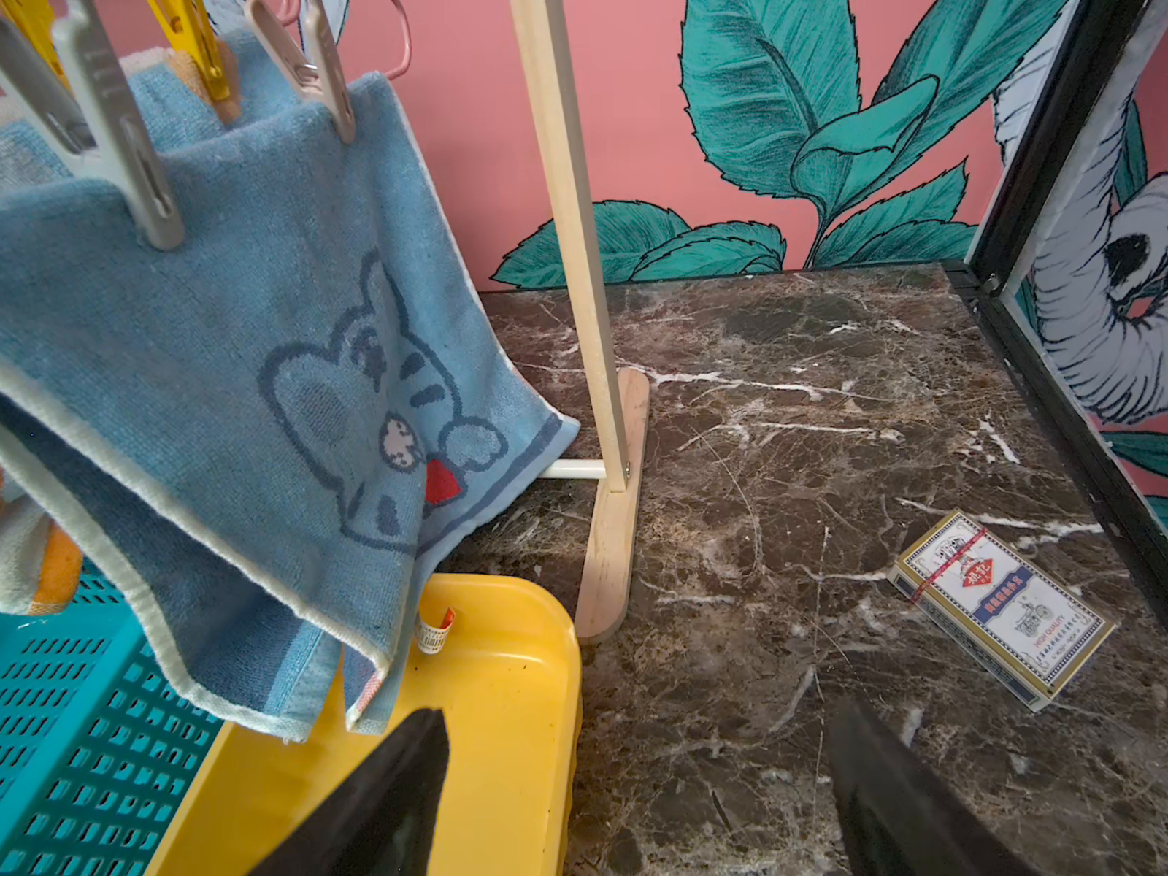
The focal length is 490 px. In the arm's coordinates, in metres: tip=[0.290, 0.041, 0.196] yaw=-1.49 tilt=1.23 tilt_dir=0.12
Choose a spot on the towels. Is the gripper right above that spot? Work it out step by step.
Towels: pixel (255, 326)
Going straight down, the gripper lands at: (670, 861)
Gap right in the image ≈ -0.149 m
Gap up in the image ≈ 0.135 m
Image right, in the arm's axes = (cos(yaw), sin(yaw)) = (cos(-1.49), sin(-1.49)) = (0.081, -0.997)
Image up, in the arm's axes = (-sin(yaw), cos(yaw)) = (0.997, 0.081)
Move = gap right * image right + gap up * image up = -0.149 * (0.081, -0.997) + 0.135 * (0.997, 0.081) = (0.123, 0.159) m
Goal = tip + move = (0.290, 0.041) + (0.123, 0.159) = (0.413, 0.200) m
Distance to move = sqrt(0.123^2 + 0.159^2) = 0.201 m
Lined up (within 0.02 m)? 0.201 >= 0.02, so no
